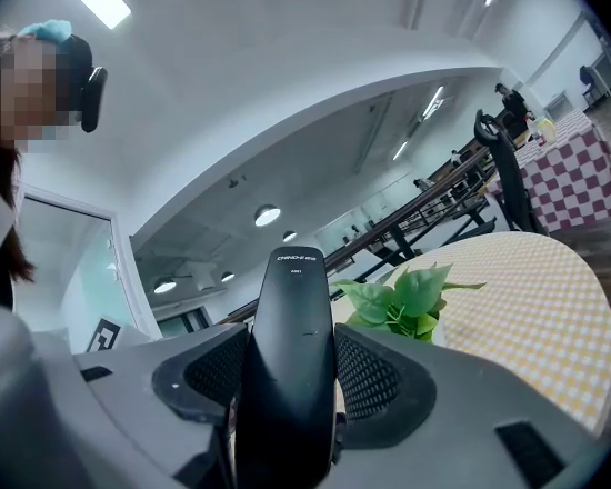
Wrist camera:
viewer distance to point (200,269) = 4.16 meters.
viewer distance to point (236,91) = 1.29 meters.
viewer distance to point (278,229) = 6.10 meters.
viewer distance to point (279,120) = 1.22 meters.
